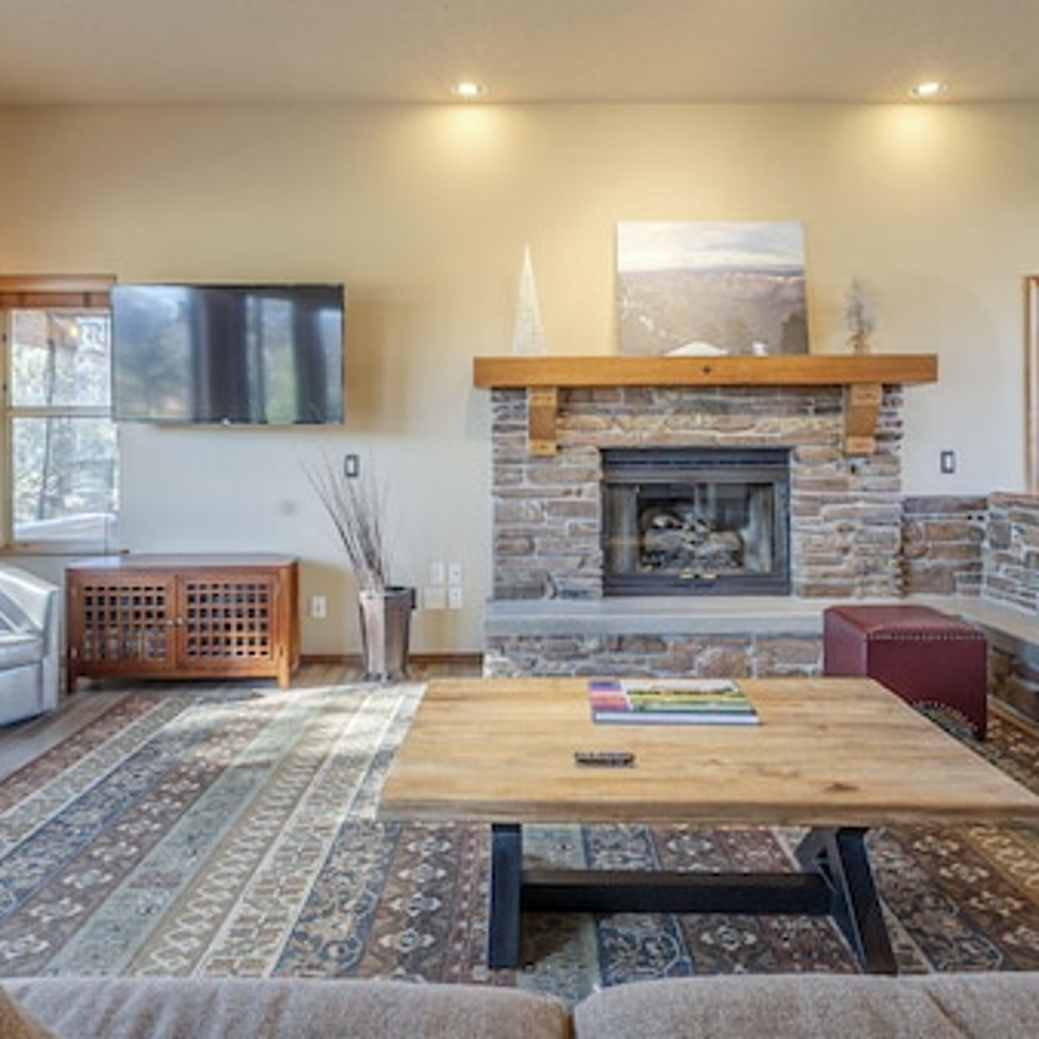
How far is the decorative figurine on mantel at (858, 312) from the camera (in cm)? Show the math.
Edge pixels: (857, 279), (857, 354)
Physical size ≈ 39.5 cm
Size in pixels = 354 - 279 = 75 px
Focal length ≈ 810 px
Distance = focal length × physical size / size in pixels = 810 × 39.5 / 75 = 426.6 cm
